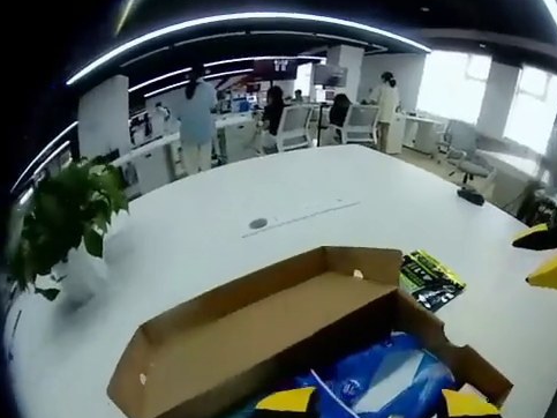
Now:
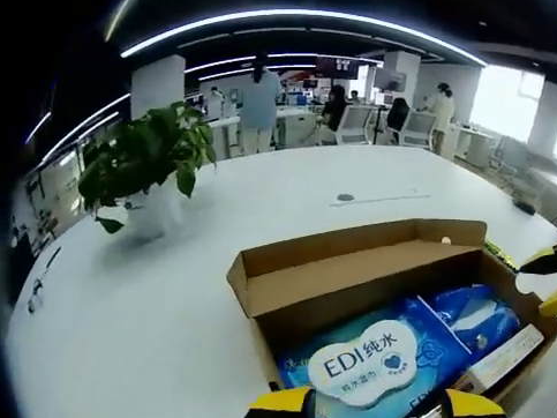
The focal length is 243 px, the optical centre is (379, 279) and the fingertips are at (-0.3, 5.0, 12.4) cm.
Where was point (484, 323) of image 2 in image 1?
[397, 400]
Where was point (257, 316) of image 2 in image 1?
out of view
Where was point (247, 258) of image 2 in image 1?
[149, 329]
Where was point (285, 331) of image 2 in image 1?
out of view
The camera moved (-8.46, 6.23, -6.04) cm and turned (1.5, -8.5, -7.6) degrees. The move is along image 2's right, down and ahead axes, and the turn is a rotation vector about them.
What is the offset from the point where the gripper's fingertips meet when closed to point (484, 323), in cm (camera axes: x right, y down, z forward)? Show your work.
Match in image 1: (397, 400)
Lens distortion: large, but it mostly cancels out here
Without the rotation = (397, 400) rotated by (-1.5, 8.5, 7.6) degrees = (417, 414)
Shift in y = 414 - 323 = 91 px
Pixels from centre = 414 - 279 = 135 px
Depth = (focal length * move down - pixels from centre * move ahead) / shift = (243 * 6.23 - 135 * (-6.04)) / 91 = (1513.89 - (-815.4)) / 91 = 2329.29 / 91 = 25.6 cm
Right of the camera: about 12.0 cm
Down from the camera: about 5.1 cm
From the fingertips = (right, down, depth) - fingertips = (12.0, 5.1, 25.6) - (-0.3, 5.0, 12.4) = (12.3, 0.1, 13.2) cm
If I closed now, would that point be between the fingertips? no
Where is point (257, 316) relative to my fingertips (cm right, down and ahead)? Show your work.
Match in image 1: out of view, so can't triangulate
Depth by eye: about 18.0 cm
Right of the camera: about -10.0 cm
Down from the camera: about 3.1 cm
From the fingertips = (right, down, depth) - fingertips = (-10.0, 3.1, 18.0) - (-0.3, 5.0, 12.4) = (-9.7, -1.9, 5.6) cm
If I closed now, would that point be between the fingertips? no
